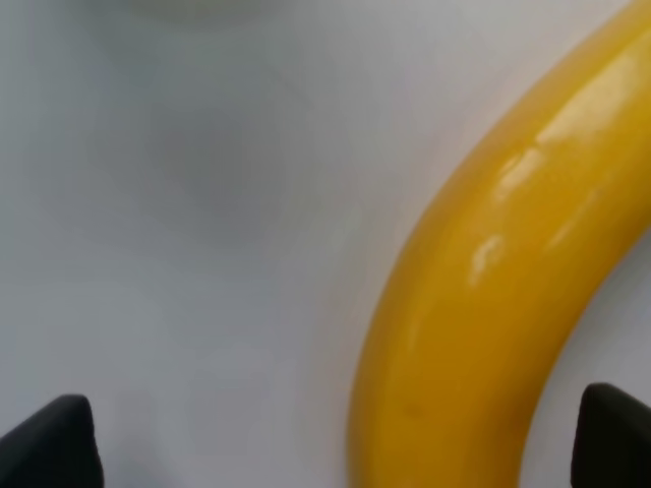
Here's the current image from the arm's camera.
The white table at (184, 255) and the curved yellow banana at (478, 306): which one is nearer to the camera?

It looks like the curved yellow banana is nearer.

